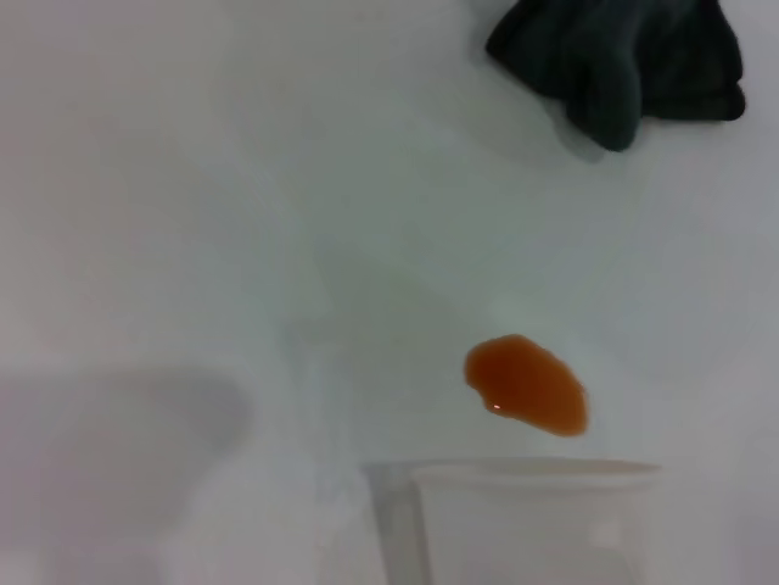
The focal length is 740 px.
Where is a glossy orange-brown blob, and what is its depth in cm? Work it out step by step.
Location: (526, 385)
Opposite edges: (465, 359), (587, 402)
Size in the image = √((587 − 465)² + (402 − 359)²) = 129 px
Real size ≈ 4.8 cm
Depth = focal length × real size / size in the image = 740 × 4.8 / 129 = 27.5 cm
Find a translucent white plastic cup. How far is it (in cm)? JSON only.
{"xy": [536, 518], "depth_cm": 25.5}
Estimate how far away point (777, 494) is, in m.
0.277
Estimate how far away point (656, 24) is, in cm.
29.6
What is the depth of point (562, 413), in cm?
26.9
